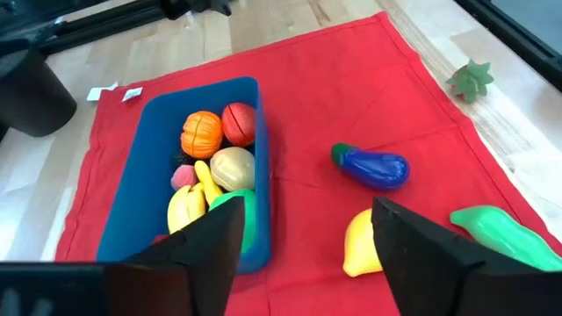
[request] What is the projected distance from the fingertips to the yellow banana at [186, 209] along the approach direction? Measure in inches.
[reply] About 5.0 inches along the axis.
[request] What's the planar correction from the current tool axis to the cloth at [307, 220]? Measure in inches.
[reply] It's 0.4 inches right and 3.2 inches down in the gripper's frame.
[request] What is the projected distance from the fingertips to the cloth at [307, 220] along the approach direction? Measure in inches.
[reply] About 4.9 inches along the axis.
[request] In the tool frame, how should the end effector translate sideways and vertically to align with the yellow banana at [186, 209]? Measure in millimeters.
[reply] Move 97 millimeters left and 71 millimeters down.
